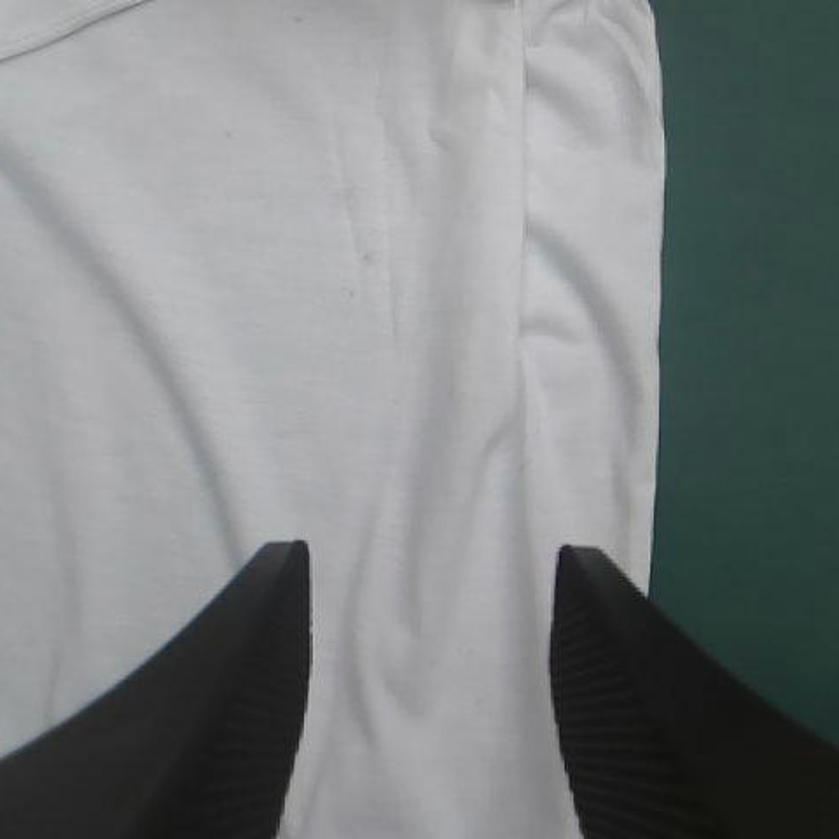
- fingertip-to-white short-sleeved cotton T-shirt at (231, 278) lateral offset: left: 7.3 cm
- tool tip to the white short-sleeved cotton T-shirt along axis: 21.3 cm
